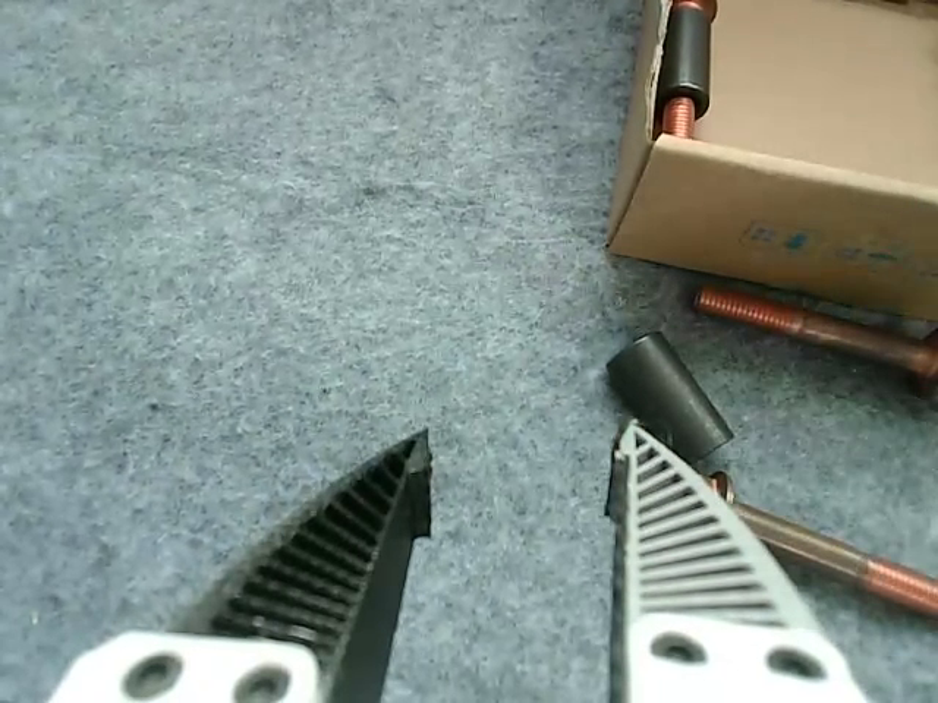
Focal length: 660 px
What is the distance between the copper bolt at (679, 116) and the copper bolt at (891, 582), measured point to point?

That's roughly 0.140 m.

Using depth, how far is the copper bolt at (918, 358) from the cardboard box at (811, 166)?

0.067 m or so.

